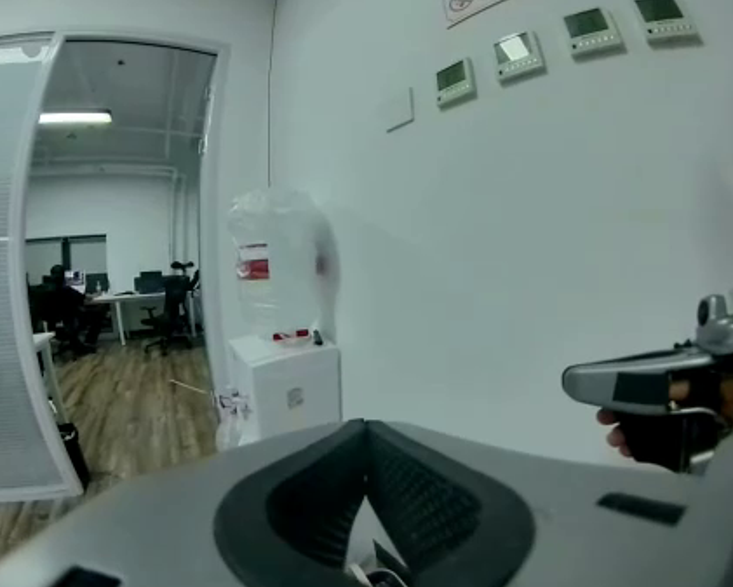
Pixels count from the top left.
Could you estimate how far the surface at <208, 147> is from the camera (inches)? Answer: 43.6 in or so.
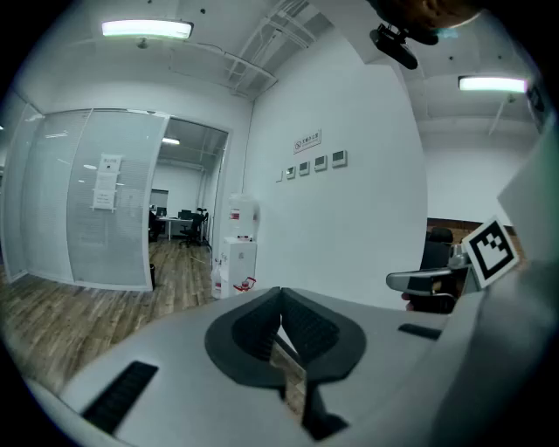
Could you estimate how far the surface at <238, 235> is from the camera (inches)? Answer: 48.8 in or so.
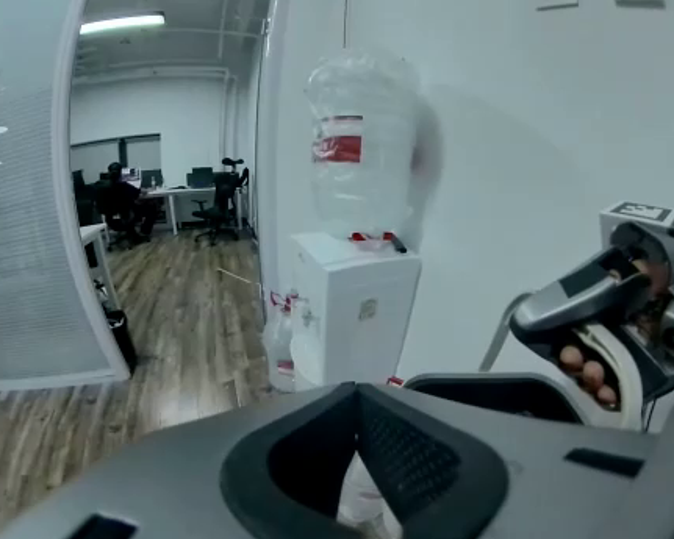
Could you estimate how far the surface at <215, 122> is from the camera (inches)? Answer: 136.7 in or so.
